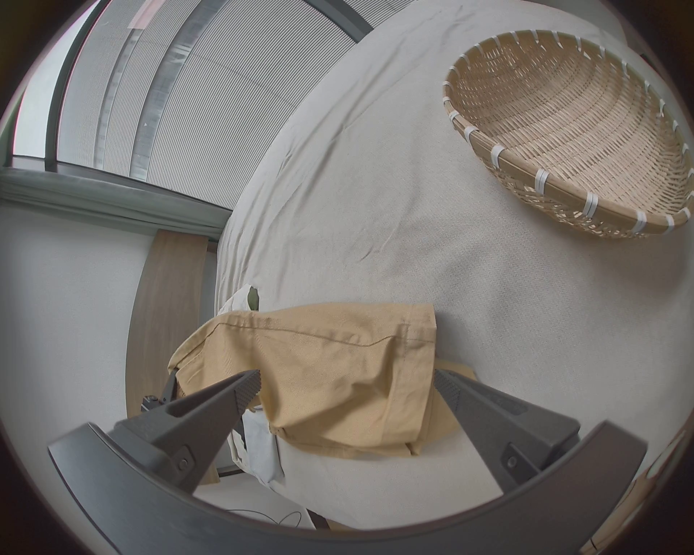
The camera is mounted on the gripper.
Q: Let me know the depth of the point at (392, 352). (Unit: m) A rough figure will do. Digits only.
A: 0.13
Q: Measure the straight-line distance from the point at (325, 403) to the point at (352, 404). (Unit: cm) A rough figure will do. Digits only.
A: 2
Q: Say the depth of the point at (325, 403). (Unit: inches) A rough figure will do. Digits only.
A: 5
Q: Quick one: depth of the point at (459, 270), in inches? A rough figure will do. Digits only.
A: 7
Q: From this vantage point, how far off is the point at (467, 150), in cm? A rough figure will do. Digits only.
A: 18
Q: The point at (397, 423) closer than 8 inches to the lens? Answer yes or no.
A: yes
